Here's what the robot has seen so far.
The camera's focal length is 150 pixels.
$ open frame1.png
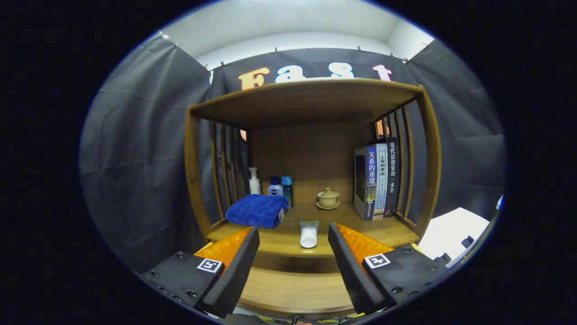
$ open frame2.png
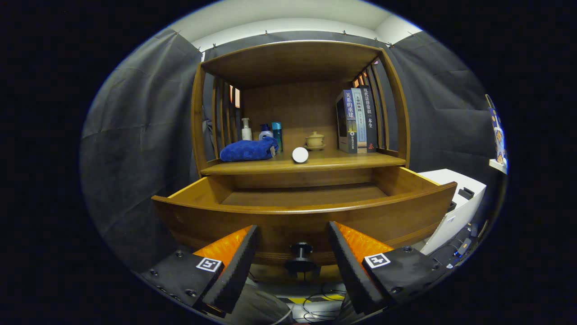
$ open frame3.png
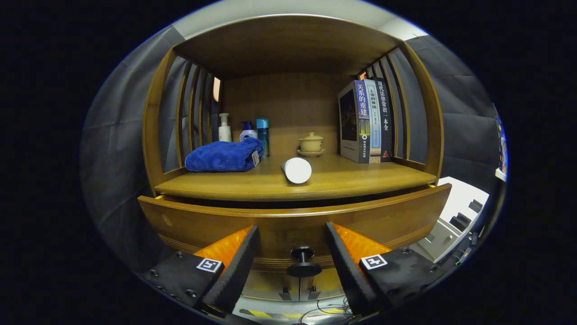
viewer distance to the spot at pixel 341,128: 45.9 centimetres.
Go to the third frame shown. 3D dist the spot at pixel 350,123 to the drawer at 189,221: 43.0 centimetres.
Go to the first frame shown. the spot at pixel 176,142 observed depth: 77.5 centimetres.
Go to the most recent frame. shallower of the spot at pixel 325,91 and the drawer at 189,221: The drawer at 189,221.
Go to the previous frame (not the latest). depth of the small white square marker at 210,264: 6.3 centimetres.
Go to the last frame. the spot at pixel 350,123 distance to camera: 37.3 centimetres.
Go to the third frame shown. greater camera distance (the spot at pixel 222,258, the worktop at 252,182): The worktop at 252,182.
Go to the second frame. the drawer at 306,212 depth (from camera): 14.1 centimetres.
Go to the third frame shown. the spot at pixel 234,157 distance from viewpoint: 28.9 centimetres.
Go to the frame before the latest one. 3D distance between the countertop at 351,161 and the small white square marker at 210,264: 34.3 centimetres.
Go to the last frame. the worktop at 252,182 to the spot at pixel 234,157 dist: 9.7 centimetres.
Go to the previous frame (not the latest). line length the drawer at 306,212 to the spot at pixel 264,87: 72.8 centimetres.
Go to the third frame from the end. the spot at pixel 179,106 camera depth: 77.6 centimetres.
